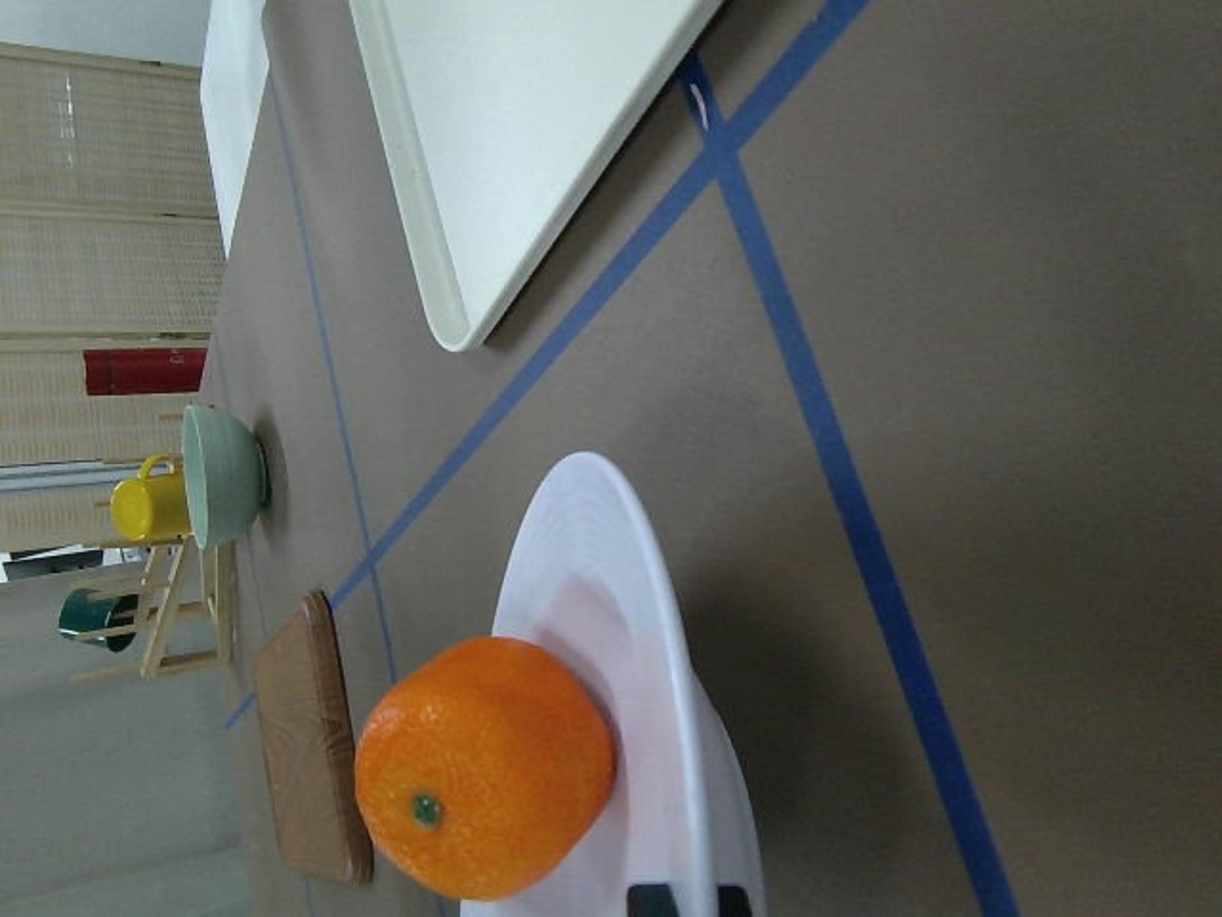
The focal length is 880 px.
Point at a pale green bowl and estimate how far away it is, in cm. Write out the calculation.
Position in the image: (222, 453)
Opposite edges: (218, 410), (232, 537)
Size in the image = √((232 − 218)² + (537 − 410)²) = 128 px
Real size ≈ 11.7 cm
Depth = focal length × real size / size in the image = 880 × 11.7 / 128 = 80.4 cm
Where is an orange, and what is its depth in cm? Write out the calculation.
Position in the image: (485, 753)
Opposite edges: (391, 859), (573, 677)
Size in the image = √((573 − 391)² + (859 − 677)²) = 257 px
Real size ≈ 6.0 cm
Depth = focal length × real size / size in the image = 880 × 6.0 / 257 = 20.5 cm
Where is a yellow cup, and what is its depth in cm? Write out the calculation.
Position in the image: (146, 501)
Opposite edges: (143, 464), (153, 540)
Size in the image = √((153 − 143)² + (540 − 464)²) = 77 px
Real size ≈ 8.2 cm
Depth = focal length × real size / size in the image = 880 × 8.2 / 77 = 93.7 cm
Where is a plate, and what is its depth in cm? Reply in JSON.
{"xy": [587, 593], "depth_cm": 23.0}
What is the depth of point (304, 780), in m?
0.73
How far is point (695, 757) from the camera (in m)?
0.14
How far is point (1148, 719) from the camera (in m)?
0.16
